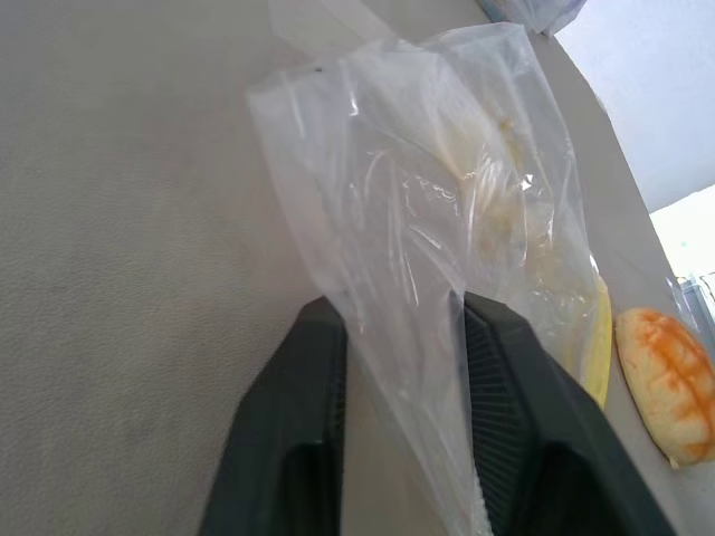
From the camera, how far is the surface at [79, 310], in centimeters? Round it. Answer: approximately 8 cm
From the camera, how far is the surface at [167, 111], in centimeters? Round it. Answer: approximately 11 cm
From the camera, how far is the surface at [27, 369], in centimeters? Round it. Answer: approximately 7 cm
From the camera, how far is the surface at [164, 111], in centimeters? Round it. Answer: approximately 11 cm
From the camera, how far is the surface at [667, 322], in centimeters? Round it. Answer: approximately 26 cm
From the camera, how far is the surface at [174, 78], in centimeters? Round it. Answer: approximately 11 cm
